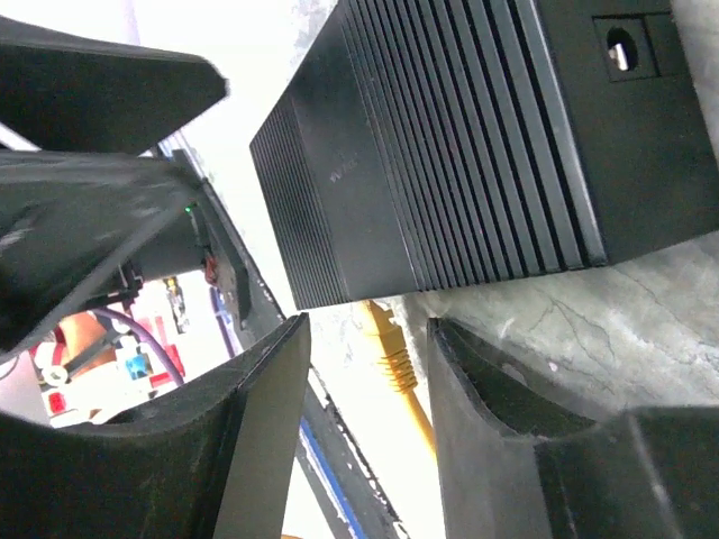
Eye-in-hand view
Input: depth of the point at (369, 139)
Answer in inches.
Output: 4.2
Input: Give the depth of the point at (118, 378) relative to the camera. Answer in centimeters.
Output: 81.8
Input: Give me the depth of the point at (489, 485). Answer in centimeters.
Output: 5.9
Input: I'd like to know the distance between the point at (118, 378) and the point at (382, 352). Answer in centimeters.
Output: 78.1
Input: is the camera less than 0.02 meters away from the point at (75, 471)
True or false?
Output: false
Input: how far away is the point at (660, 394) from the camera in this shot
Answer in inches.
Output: 3.4
